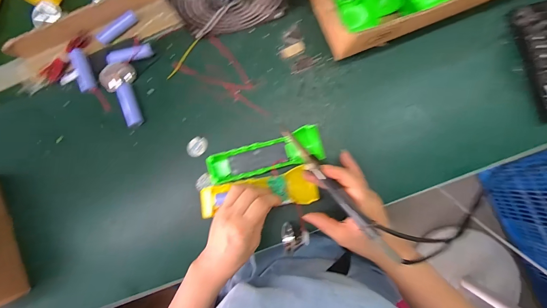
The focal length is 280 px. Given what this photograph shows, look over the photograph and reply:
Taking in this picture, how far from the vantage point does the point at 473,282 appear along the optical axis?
97.6cm

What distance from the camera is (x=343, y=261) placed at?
41.0cm

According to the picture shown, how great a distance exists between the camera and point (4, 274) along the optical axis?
1.271 ft

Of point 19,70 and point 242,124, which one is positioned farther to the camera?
point 19,70

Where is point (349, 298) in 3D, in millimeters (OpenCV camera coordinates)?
(71, 136, 258)

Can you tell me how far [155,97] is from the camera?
1.429 feet

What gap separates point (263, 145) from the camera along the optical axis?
1.302 feet

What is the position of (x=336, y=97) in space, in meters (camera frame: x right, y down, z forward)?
(0.093, -0.084, 0.407)

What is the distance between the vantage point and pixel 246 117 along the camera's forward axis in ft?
1.37

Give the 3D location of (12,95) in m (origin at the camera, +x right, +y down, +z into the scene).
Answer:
(-0.437, -0.098, 0.461)

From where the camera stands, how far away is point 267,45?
0.42m

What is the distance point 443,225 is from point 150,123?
3.409ft

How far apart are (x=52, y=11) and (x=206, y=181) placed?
382 mm

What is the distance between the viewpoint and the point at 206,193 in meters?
0.40

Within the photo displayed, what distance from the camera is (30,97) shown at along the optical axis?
0.47 m

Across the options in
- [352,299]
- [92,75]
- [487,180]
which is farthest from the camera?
[487,180]

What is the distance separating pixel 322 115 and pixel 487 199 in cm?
100.3

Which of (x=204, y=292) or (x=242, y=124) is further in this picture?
(x=242, y=124)

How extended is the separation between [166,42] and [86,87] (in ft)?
0.47

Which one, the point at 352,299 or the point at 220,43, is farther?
the point at 220,43

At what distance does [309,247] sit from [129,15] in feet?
1.51

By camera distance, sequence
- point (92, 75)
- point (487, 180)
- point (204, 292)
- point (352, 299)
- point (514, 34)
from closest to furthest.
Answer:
point (352, 299)
point (204, 292)
point (514, 34)
point (92, 75)
point (487, 180)

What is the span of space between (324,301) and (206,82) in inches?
13.32
